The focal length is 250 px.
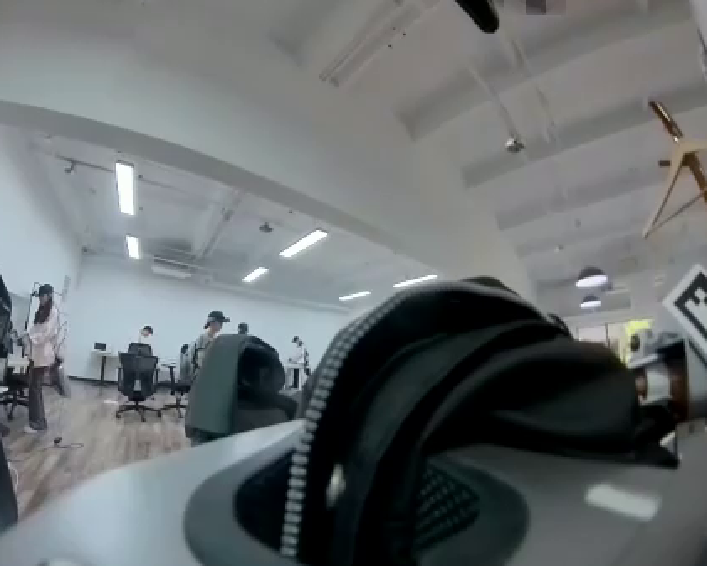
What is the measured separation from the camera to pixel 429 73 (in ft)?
6.618

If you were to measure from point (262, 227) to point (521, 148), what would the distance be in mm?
3190

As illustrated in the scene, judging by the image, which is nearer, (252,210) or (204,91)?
(204,91)

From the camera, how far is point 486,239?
3.946 metres

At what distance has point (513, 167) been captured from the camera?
3.143m

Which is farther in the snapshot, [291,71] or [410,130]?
[410,130]

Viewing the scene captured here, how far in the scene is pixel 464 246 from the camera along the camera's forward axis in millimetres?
3292

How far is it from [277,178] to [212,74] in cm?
87.4

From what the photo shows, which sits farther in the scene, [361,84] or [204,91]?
[361,84]

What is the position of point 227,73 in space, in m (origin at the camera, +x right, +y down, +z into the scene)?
(-0.845, -1.447, 1.344)

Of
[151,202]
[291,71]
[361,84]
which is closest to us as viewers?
[291,71]

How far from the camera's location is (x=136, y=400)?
8.510ft

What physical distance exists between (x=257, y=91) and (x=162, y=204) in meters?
3.114

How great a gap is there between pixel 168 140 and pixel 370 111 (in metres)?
1.915

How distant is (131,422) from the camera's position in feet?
8.050

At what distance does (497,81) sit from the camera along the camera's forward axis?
1.937m

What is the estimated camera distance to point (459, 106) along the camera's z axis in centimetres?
226.5

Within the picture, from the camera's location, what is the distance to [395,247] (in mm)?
2475

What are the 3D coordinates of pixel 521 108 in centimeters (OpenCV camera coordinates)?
(193.9, -203.5, 231.1)

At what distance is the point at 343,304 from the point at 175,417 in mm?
4295

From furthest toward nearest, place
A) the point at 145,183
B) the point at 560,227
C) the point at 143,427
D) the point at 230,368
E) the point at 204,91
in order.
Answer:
the point at 560,227 > the point at 145,183 > the point at 143,427 > the point at 204,91 > the point at 230,368

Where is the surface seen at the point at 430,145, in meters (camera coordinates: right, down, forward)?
(1.008, -1.803, 3.032)

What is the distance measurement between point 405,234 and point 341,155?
3.042ft
